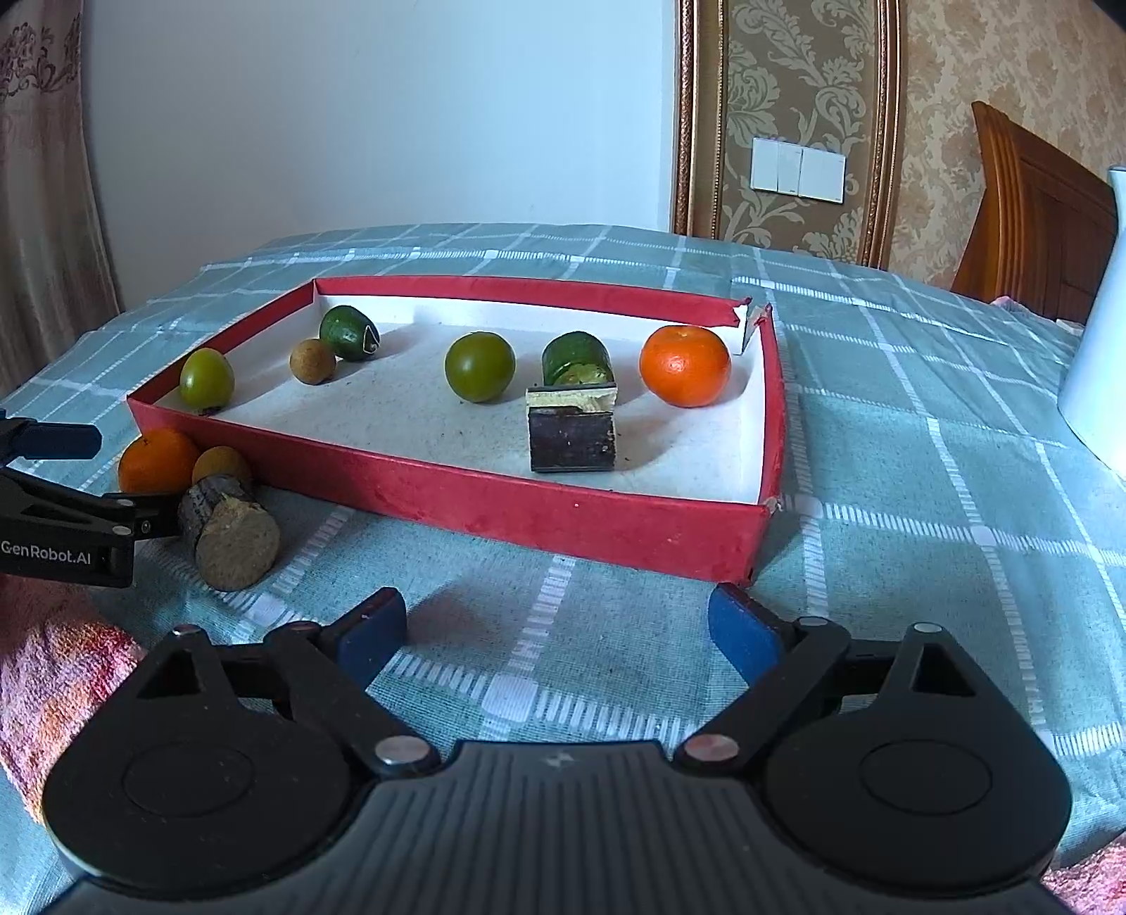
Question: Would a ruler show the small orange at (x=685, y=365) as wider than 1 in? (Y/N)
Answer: Y

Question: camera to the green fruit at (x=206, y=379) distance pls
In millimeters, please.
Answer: It's roughly 245 mm from the lens.

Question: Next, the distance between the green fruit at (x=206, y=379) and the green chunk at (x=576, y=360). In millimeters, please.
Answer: They're about 206 mm apart.

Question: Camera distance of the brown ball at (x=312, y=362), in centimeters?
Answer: It's 26.6 cm away.

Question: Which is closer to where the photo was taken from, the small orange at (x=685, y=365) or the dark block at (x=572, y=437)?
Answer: That's the dark block.

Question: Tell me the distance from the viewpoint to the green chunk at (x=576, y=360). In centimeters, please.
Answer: Maybe 23.7 cm.

